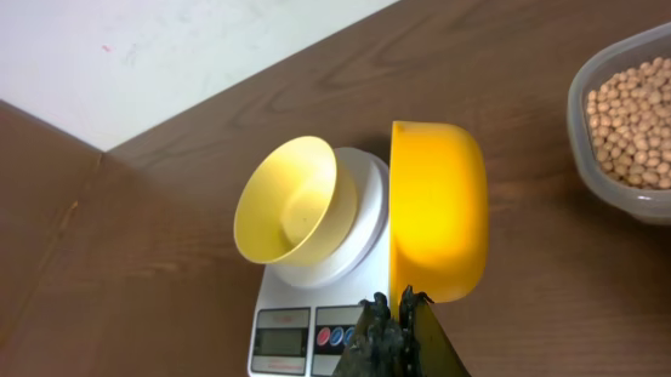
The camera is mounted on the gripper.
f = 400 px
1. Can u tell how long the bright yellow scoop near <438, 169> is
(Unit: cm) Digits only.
5.4
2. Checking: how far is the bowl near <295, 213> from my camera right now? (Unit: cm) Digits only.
38.3
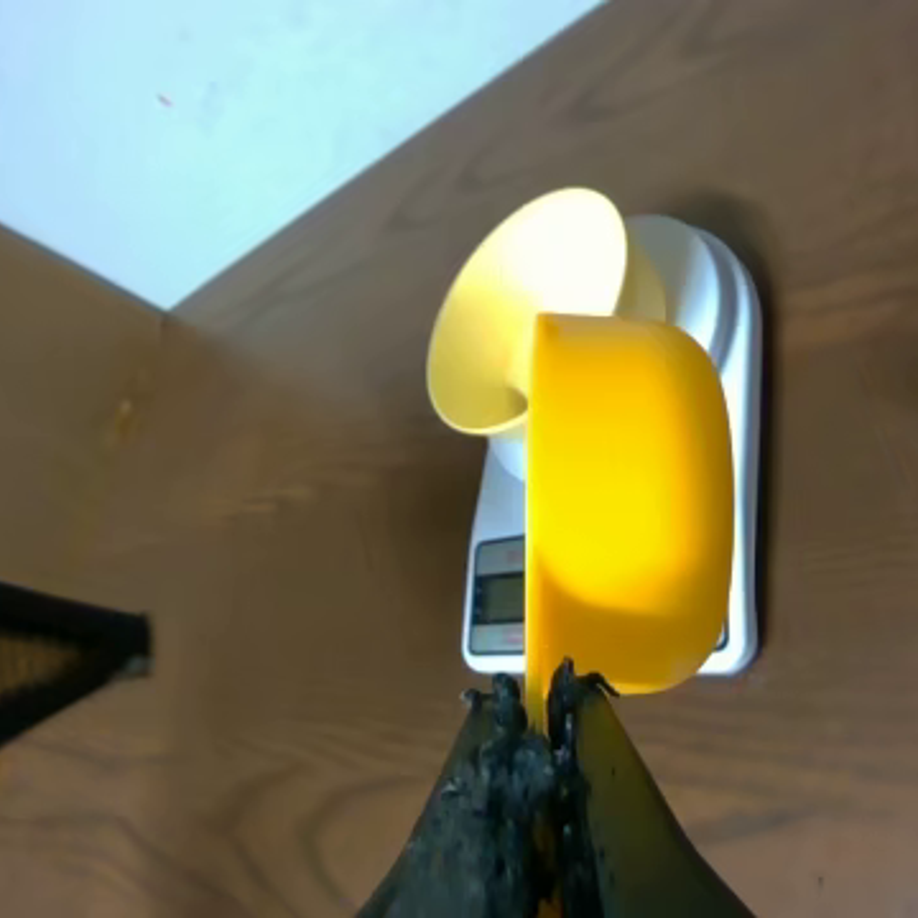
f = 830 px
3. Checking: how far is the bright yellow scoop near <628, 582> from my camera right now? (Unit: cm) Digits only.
10.9
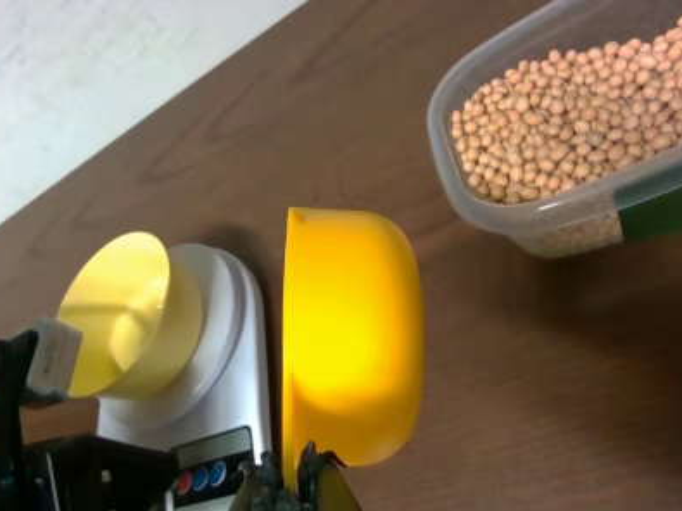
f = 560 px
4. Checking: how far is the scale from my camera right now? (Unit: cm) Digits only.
36.6
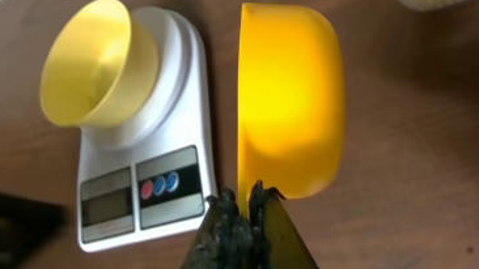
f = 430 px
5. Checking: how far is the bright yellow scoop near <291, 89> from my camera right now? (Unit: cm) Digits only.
11.1
